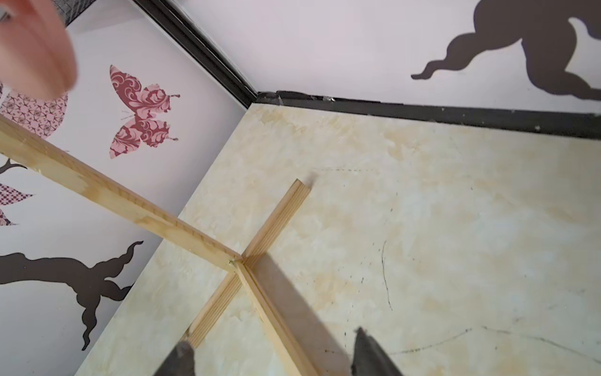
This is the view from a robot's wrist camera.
Question: closer to camera: pixel (5, 310) or pixel (469, 102)?
a) pixel (5, 310)
b) pixel (469, 102)
Answer: b) pixel (469, 102)

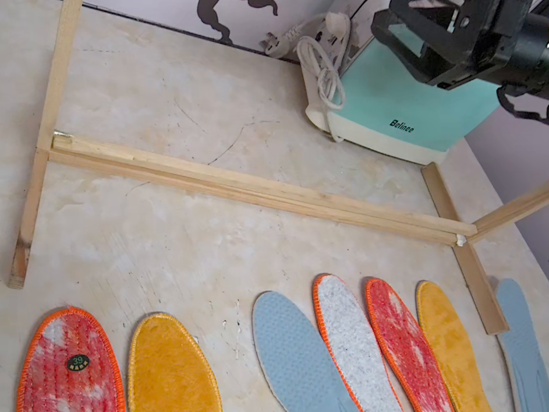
Question: closer to camera: pixel (428, 366) or pixel (211, 317)?
a) pixel (428, 366)
b) pixel (211, 317)
Answer: b) pixel (211, 317)

